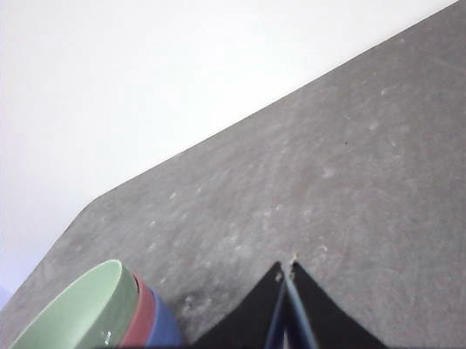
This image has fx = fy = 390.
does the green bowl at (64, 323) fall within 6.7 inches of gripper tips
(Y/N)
N
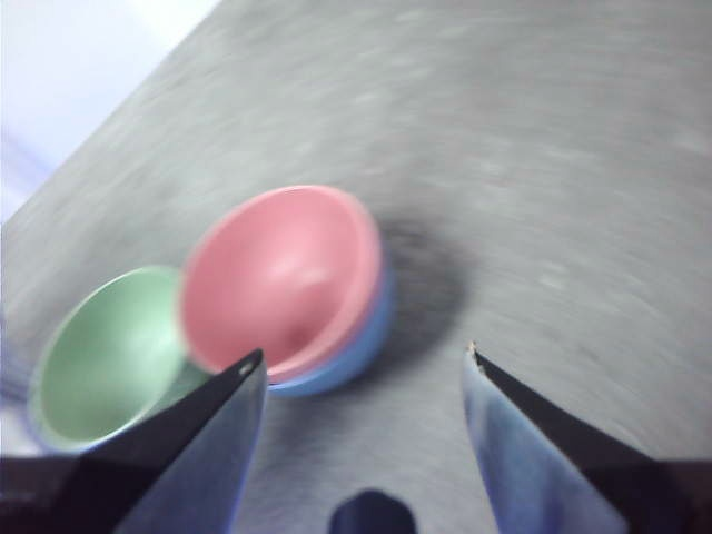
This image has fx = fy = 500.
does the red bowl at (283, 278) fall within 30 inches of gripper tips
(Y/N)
Y
